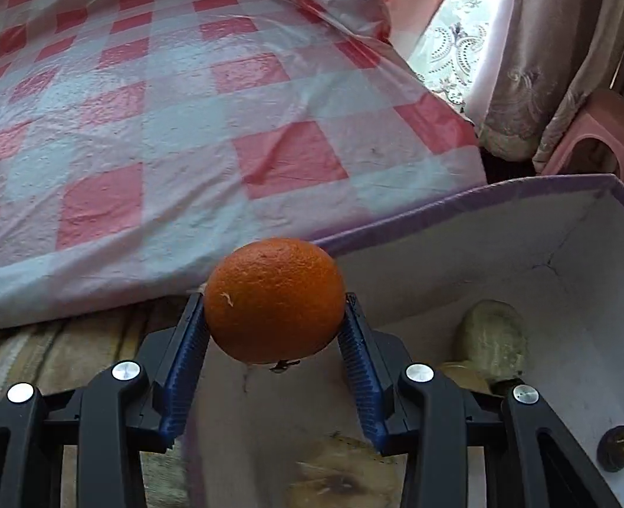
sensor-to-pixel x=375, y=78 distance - 25 cm
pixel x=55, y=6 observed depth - 37 cm
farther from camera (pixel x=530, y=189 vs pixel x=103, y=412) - pixel x=530, y=189
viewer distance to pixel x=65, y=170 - 20 cm
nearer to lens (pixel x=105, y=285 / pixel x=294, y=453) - pixel x=105, y=285
